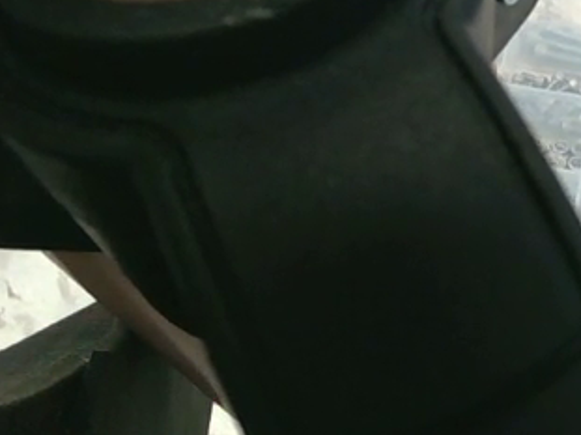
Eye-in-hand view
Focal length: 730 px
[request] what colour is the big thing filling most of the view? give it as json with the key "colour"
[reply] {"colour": "black"}
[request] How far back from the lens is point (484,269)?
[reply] 4.9 cm
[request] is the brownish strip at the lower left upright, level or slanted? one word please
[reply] slanted
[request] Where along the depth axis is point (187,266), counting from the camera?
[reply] 5.2 cm
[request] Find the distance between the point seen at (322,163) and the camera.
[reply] 5.1 cm
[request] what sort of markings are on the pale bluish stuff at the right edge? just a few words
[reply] speckled dark and light bands
